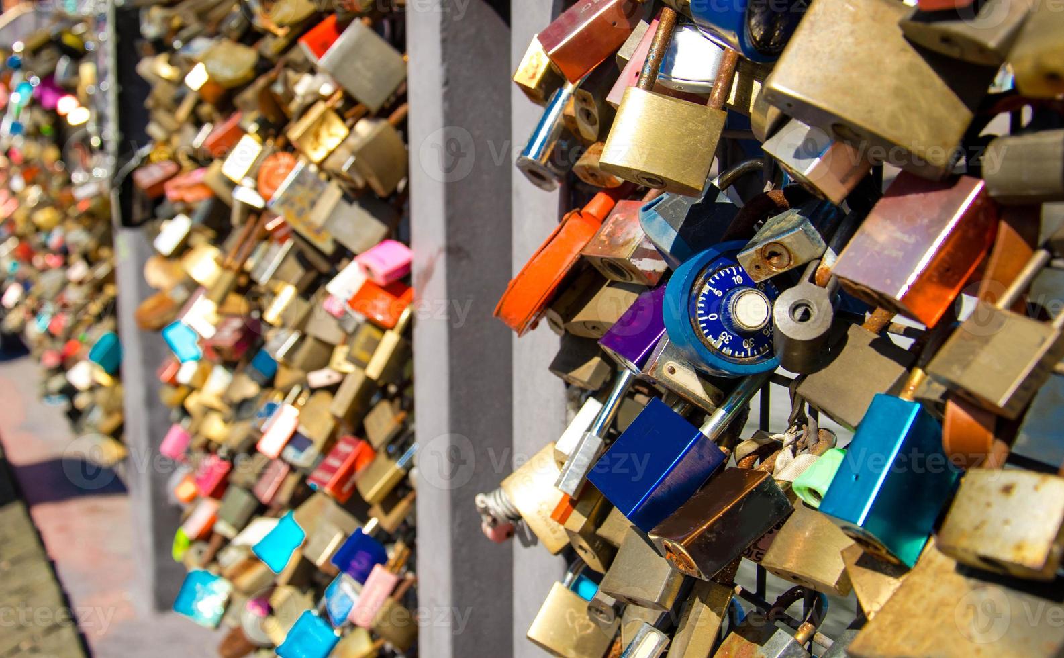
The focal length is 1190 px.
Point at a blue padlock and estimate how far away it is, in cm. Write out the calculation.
Position in the image: (893, 480)
Edge pixels: (880, 554), (903, 399)
Size in pixels = sqrt((903 - 880)^2 + (554 - 399)^2) = 157 px
Actual size ≈ 5.1 cm
Depth = focal length * actual size / size in pixels = 1190 * 5.1 / 157 = 38.7 cm
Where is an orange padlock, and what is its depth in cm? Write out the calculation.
Position in the image: (553, 262)
Edge pixels: (505, 323), (625, 184)
Size in pixels = sqrt((625 - 505)^2 + (323 - 184)^2) = 184 px
Actual size ≈ 8.0 cm
Depth = focal length * actual size / size in pixels = 1190 * 8.0 / 184 = 51.7 cm
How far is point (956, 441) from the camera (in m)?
0.372
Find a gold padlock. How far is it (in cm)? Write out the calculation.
Position in the image: (666, 127)
Edge pixels: (649, 186), (674, 12)
Size in pixels = sqrt((674 - 649)^2 + (186 - 12)^2) = 176 px
Actual size ≈ 6.4 cm
Depth = focal length * actual size / size in pixels = 1190 * 6.4 / 176 = 43.3 cm
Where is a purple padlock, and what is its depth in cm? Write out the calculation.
Position in the image: (636, 331)
Edge pixels: (618, 362), (663, 285)
Size in pixels = sqrt((663 - 618)^2 + (362 - 285)^2) = 89 px
Actual size ≈ 3.7 cm
Depth = focal length * actual size / size in pixels = 1190 * 3.7 / 89 = 49.5 cm
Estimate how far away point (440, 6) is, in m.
0.665
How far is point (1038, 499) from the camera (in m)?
0.349
